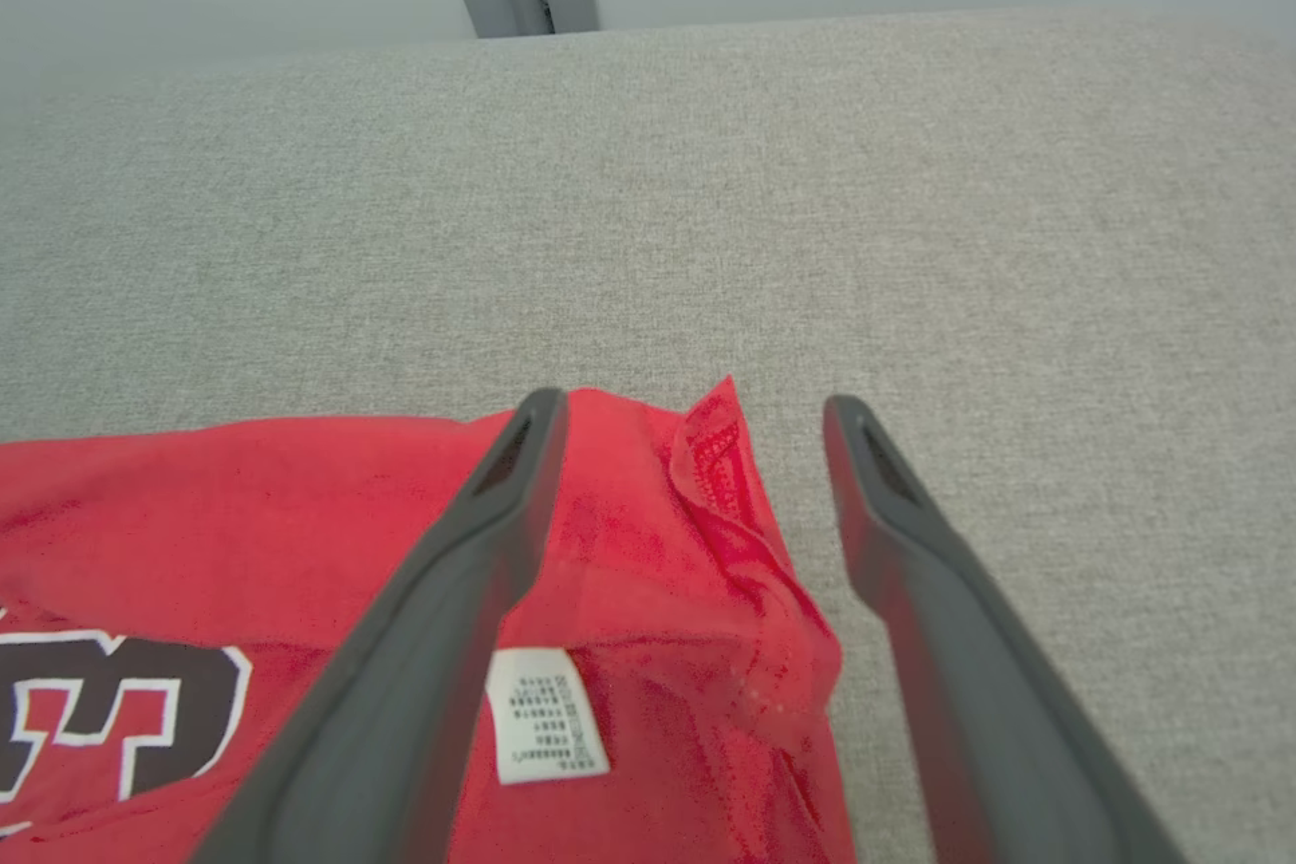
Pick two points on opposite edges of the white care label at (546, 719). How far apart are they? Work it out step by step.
True span: about 2.9 cm
Opposite edges: (536, 648), (555, 778)
Span in the image = sqrt((555 - 536)^2 + (778 - 648)^2) = 131 px
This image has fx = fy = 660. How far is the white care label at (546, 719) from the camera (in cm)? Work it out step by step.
Distance from the camera = focal length * true span / span in the image = 660 * 2.9 / 131 = 14.6 cm
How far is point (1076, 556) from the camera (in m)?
0.172
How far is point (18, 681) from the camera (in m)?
0.161
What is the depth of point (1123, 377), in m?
0.197
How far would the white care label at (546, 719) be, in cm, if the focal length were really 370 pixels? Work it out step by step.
Distance from the camera = focal length * true span / span in the image = 370 * 2.9 / 131 = 8.2 cm
